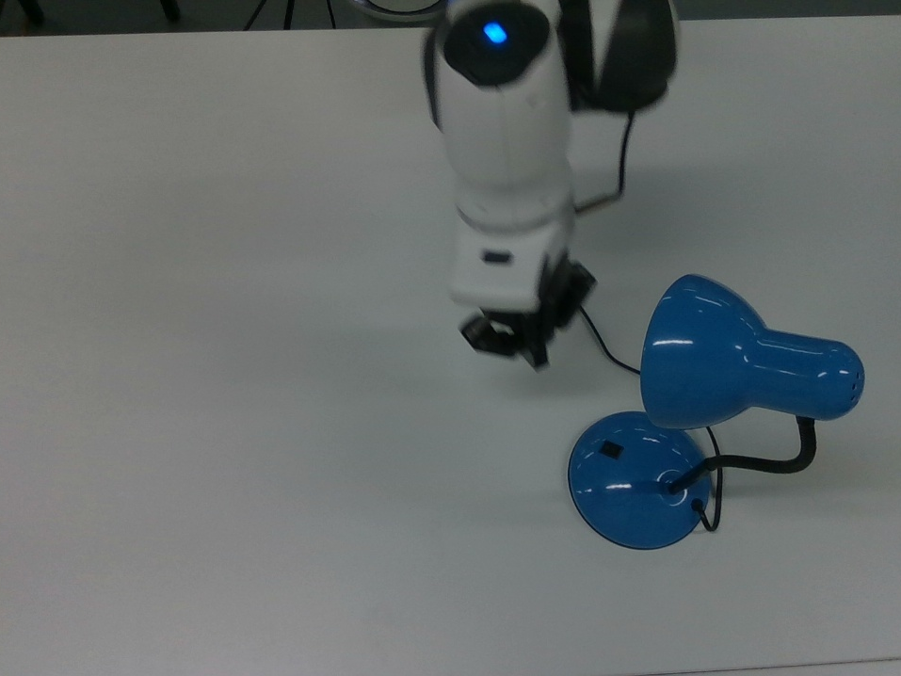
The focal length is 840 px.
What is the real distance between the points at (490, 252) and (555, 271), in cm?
7.9
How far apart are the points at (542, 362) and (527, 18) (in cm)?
35.1
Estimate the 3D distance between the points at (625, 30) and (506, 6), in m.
0.098
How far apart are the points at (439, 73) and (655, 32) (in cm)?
16.1
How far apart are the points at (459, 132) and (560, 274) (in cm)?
17.2
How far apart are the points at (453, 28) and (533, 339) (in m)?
0.308
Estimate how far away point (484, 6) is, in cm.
51.0
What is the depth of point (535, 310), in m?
0.715
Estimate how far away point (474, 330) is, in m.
0.705
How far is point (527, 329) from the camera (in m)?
0.718
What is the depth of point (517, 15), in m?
0.502
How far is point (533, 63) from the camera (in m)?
0.497
